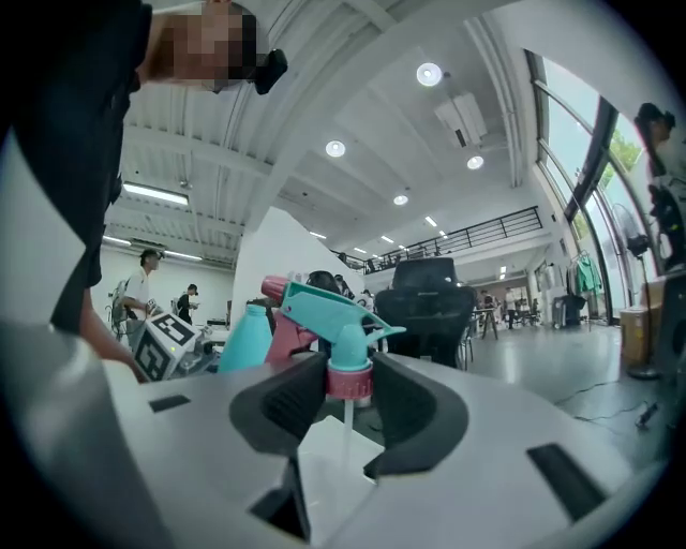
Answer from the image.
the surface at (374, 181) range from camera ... 480 cm
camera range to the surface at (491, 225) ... 406 cm
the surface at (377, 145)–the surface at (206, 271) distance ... 591 cm
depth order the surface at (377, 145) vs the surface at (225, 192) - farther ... the surface at (377, 145)
